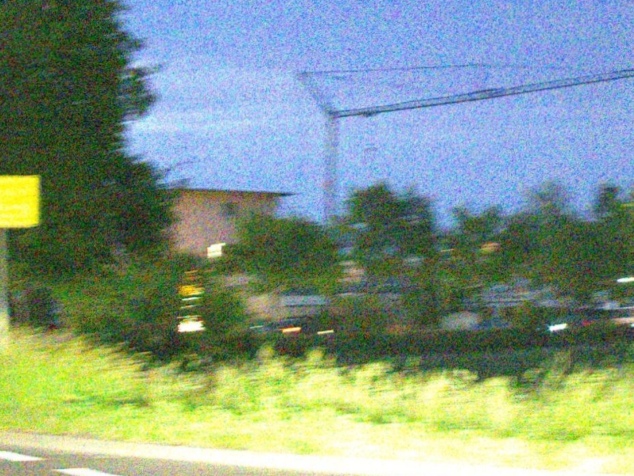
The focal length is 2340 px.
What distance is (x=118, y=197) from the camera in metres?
45.0

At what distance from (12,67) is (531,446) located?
80.3ft

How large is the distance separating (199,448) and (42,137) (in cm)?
2523

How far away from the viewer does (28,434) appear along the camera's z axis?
24207mm

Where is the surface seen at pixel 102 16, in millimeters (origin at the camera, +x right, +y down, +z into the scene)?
(-3762, -3865, 41242)

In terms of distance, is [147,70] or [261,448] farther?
[147,70]

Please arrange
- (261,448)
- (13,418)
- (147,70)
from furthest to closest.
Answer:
(147,70)
(13,418)
(261,448)

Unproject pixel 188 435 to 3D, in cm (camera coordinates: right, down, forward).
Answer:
(-118, 179, 2139)

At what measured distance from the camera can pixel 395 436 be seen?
62.9 feet

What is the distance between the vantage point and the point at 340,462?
62.0 feet

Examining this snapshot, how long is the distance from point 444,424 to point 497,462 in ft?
11.6

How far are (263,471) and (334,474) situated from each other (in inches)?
32.1

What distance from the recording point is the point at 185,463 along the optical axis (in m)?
20.5

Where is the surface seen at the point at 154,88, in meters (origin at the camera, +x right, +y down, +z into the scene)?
(-3.18, -2.91, 45.89)

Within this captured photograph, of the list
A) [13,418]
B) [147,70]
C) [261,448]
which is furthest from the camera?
[147,70]

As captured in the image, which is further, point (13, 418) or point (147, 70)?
point (147, 70)

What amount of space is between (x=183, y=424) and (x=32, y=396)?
4.50 meters

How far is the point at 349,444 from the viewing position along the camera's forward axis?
19.1m

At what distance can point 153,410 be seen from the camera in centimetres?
2280

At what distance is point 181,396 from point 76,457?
3.85 m

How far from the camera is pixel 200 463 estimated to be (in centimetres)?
2047

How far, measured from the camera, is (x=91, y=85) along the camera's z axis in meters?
42.2
